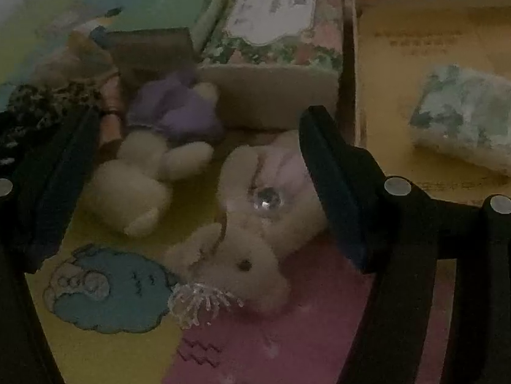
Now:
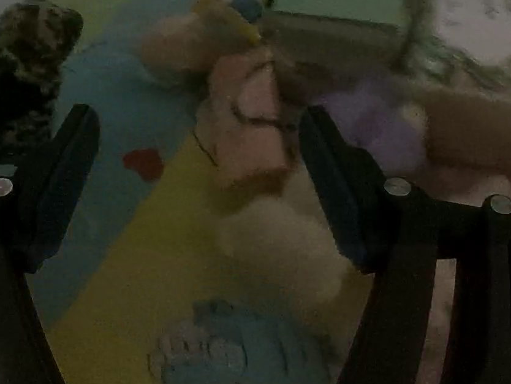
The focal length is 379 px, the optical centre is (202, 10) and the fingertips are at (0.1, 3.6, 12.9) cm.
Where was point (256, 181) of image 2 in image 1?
[103, 153]
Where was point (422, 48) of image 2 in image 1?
[211, 42]
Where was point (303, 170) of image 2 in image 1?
[132, 138]
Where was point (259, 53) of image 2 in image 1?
[111, 69]
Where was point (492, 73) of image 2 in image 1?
[263, 50]
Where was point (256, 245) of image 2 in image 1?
[100, 192]
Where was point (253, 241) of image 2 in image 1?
[98, 190]
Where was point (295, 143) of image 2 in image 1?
[127, 122]
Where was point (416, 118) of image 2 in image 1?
[208, 92]
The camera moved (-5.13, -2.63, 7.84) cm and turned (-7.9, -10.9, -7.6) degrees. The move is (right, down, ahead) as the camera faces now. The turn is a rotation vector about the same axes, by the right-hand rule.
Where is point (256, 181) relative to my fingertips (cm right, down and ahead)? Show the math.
In image 1: (103, 153)
Lens distortion: significant, but it mostly cancels in the depth
With the camera's turn undone = (103, 153) rotated by (7.9, 10.9, 7.6) degrees = (166, 84)
Parallax in y = 84 - 181 = -97 px
Pixels from centre = 84 - 10 = 74 px
Depth = (focal length * move down - pixels from centre * move ahead) / parallax = (379 * (-2.63) - 74 * 7.84) / (-97) = (-996.77 - 580.16) / (-97) = -1576.93 / (-97) = 16.3 cm
Right of the camera ≈ 2.5 cm
Down from the camera ≈ 8.0 cm
Offset = (right, down, depth) - fingertips = (2.5, 8.0, 16.3) - (0.1, 3.6, 12.9) = (2.4, 4.4, 3.4) cm
Between the fingers? no
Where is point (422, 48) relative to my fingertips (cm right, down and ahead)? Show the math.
In image 1: (211, 42)
Lens distortion: too large to triangulate
Depth by eye ≈ 15.2 cm
Right of the camera ≈ 10.1 cm
Down from the camera ≈ 1.7 cm
Offset = (right, down, depth) - fingertips = (10.1, 1.7, 15.2) - (0.1, 3.6, 12.9) = (10.0, -1.9, 2.3) cm
Between the fingers? no
